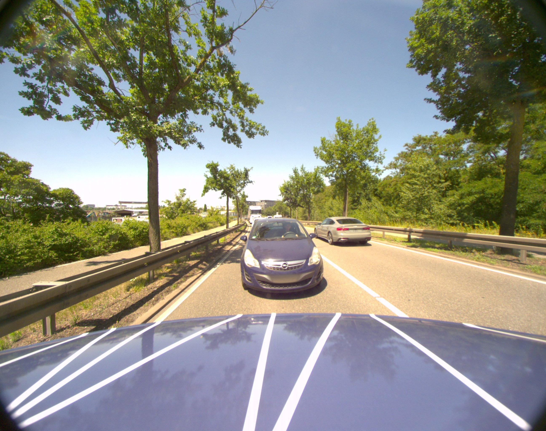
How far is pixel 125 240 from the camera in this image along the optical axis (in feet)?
28.7

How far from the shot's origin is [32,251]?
17.6 ft

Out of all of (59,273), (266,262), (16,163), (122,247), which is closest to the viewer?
(266,262)

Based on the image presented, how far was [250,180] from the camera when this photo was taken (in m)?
30.7

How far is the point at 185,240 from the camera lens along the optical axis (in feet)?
41.6

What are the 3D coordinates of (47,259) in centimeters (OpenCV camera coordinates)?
(-644, 119, 545)

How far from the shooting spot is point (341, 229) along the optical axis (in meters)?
8.32

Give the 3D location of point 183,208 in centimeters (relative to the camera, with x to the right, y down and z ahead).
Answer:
(-1055, -107, 2241)

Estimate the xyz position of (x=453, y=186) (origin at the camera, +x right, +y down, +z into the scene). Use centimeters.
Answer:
(2502, -430, 2673)

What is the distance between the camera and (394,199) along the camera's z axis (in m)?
29.7

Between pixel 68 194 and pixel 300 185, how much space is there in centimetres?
2365

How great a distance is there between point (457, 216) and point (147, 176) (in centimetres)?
2539

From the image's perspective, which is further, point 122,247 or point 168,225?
point 168,225

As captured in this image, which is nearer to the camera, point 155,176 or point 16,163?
point 155,176

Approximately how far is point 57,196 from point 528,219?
27.7m

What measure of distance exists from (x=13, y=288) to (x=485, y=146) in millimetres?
14782

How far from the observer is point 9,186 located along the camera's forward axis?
8900 millimetres

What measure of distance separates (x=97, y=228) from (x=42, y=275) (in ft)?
8.93

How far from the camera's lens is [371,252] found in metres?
8.05

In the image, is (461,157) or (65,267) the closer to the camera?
(65,267)

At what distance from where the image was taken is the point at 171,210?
2253cm

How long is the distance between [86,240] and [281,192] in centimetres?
3708

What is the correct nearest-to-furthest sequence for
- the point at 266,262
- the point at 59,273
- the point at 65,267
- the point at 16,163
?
the point at 266,262 → the point at 59,273 → the point at 65,267 → the point at 16,163
